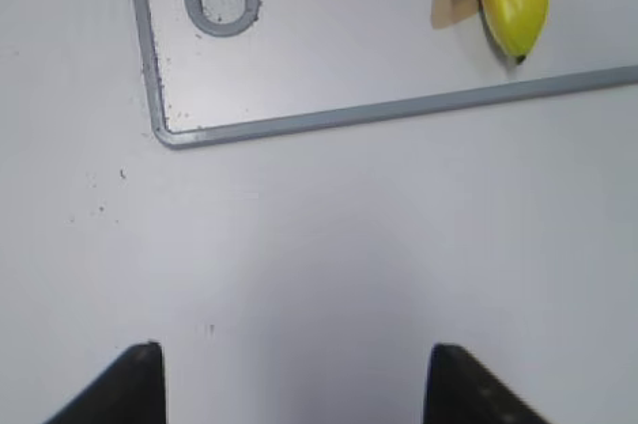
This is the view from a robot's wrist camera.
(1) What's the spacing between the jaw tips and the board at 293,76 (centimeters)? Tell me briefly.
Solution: Approximately 26.7 cm.
